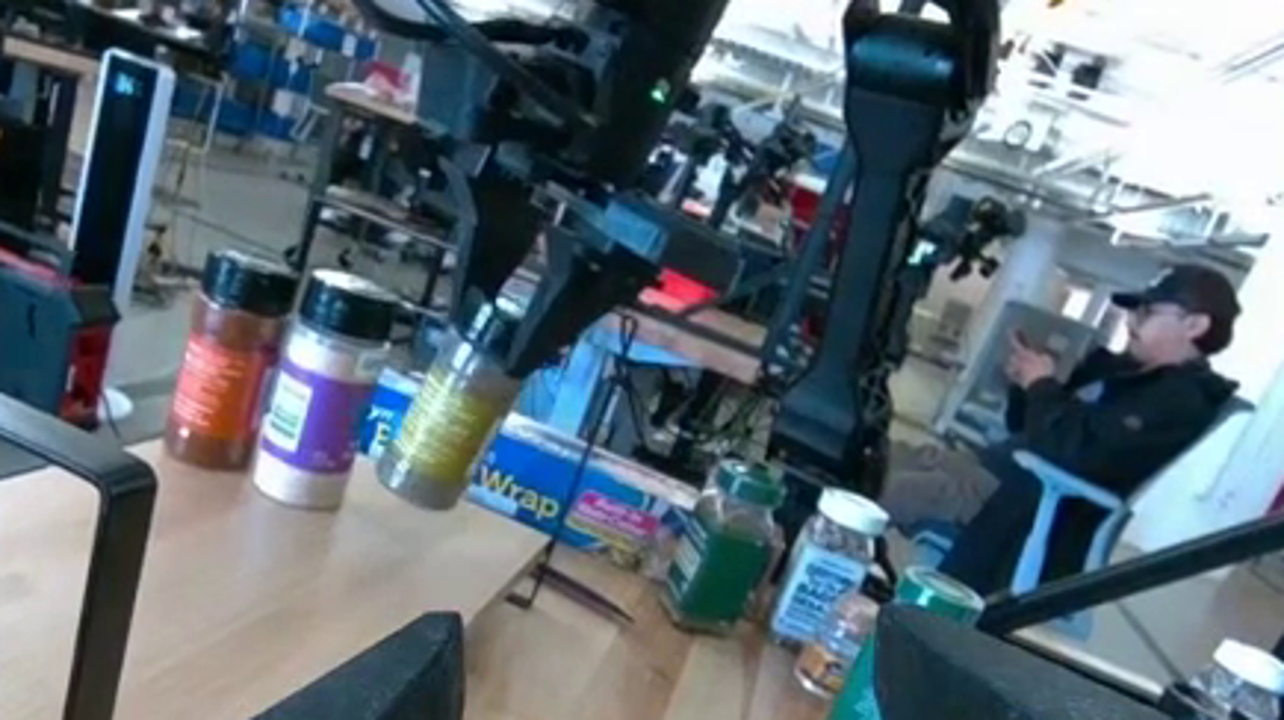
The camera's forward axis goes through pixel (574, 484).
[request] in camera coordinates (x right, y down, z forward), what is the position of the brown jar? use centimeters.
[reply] (-15.2, -9.4, 44.9)
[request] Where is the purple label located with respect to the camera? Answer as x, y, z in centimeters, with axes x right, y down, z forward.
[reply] (-11.9, -3.9, 45.4)
